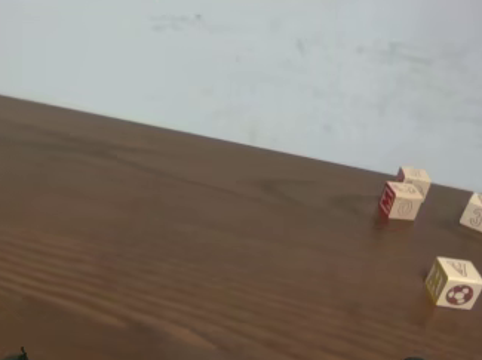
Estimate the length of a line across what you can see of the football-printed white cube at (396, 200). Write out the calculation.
Physical size: about 3.8 cm
Edges: (382, 198), (420, 205)
Size in the image = sqrt((420 - 382)^2 + (205 - 198)^2) = 39 px
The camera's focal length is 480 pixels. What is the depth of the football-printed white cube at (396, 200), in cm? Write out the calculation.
Depth = focal length * physical size / size in the image = 480 * 3.8 / 39 = 46.8 cm
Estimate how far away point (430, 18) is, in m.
0.504
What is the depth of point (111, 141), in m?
0.581
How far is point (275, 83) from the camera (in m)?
0.571
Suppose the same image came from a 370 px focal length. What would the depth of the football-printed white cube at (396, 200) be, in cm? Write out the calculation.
Depth = focal length * physical size / size in the image = 370 * 3.8 / 39 = 36.1 cm
